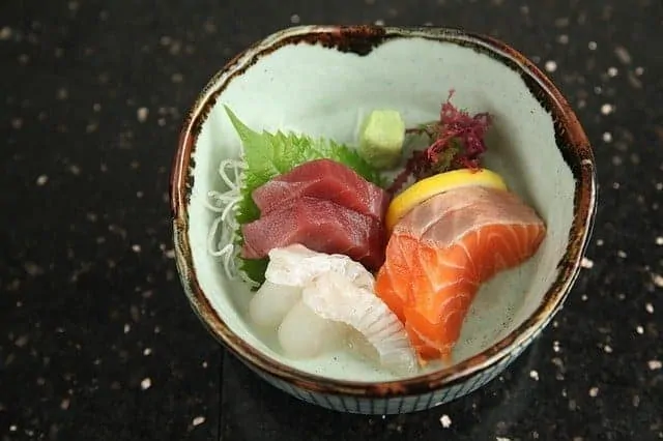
Prompt: How wide is the salmon slice seen at (452, 261), for grasping purposes? Tell me briefly.
Response: My estimate is 3.5 centimetres.

